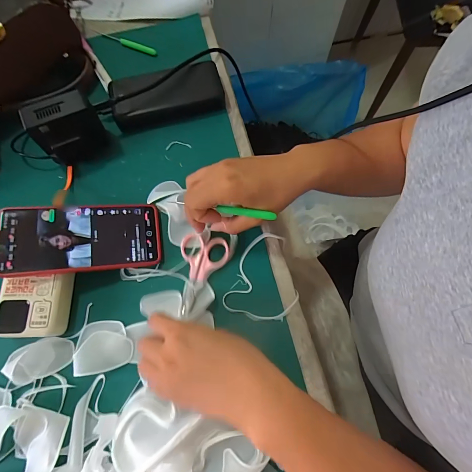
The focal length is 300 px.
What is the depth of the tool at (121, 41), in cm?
46.1
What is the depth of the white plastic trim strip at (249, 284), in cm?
35.2
